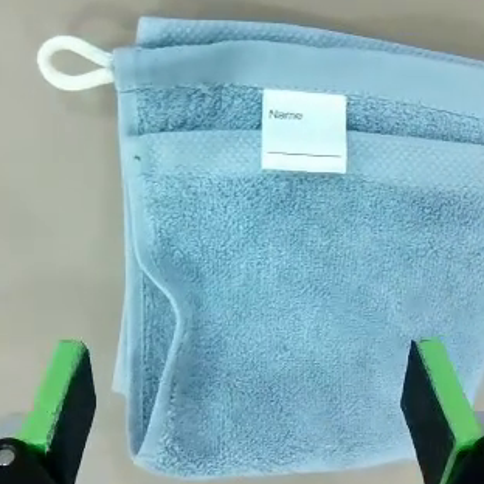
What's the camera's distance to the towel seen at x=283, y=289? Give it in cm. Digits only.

22.1

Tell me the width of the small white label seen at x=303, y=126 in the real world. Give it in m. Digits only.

0.030

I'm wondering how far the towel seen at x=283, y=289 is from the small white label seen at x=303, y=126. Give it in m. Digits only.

0.065

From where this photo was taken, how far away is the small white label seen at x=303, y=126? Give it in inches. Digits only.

7.9

